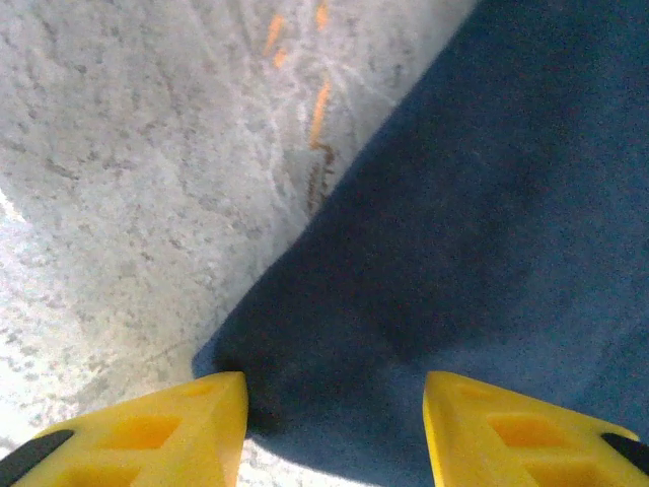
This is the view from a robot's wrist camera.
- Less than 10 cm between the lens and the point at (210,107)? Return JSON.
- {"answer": true}
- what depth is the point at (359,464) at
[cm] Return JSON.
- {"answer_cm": 11.6}
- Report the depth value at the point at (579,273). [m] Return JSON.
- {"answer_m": 0.109}
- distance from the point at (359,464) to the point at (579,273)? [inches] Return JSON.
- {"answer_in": 3.3}
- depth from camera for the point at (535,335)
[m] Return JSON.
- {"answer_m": 0.113}
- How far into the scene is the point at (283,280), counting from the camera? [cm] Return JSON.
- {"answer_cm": 9.1}
